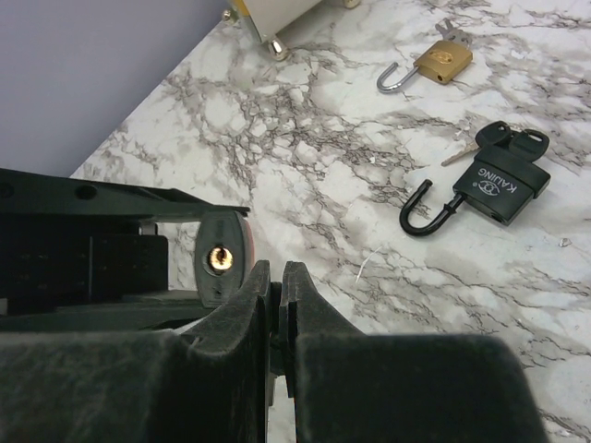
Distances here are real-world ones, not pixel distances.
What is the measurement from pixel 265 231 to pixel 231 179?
0.100 metres

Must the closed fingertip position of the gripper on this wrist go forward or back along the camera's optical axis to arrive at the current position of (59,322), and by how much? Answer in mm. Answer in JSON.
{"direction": "forward", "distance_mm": 22}

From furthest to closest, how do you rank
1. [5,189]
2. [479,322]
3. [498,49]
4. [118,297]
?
[498,49]
[479,322]
[118,297]
[5,189]

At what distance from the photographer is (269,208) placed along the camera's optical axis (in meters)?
0.414

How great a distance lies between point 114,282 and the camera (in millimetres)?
211

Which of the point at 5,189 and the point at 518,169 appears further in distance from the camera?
the point at 518,169

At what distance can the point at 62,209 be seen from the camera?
0.573ft

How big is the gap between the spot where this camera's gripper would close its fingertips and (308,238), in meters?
0.225

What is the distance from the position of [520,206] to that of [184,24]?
2.093ft

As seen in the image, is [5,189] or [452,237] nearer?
[5,189]

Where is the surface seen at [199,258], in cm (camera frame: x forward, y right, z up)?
(16.9, -4.6, -1.7)

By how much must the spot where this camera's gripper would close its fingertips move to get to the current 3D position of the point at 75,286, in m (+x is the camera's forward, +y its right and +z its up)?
(0.046, -0.113, -0.016)

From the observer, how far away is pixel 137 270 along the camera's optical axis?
0.729 feet

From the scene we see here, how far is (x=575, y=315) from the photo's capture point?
252 mm

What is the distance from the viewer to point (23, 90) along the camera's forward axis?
0.569 meters

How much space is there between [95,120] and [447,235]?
2.075ft

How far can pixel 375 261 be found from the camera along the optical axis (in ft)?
1.090

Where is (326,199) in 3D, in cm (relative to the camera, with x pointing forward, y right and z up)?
(38.5, 3.1, 2.5)

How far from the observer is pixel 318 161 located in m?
0.413

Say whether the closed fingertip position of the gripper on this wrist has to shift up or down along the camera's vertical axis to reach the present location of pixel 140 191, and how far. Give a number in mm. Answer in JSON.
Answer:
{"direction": "up", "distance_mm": 37}

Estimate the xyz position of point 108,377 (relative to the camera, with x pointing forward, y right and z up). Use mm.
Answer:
(32, -17, -13)

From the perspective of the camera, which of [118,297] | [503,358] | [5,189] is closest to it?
[503,358]

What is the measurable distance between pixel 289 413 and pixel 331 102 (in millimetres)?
427

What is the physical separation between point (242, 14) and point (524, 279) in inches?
16.46

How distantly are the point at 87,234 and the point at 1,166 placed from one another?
0.564 m

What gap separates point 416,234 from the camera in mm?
320

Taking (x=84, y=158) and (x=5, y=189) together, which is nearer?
(x=5, y=189)
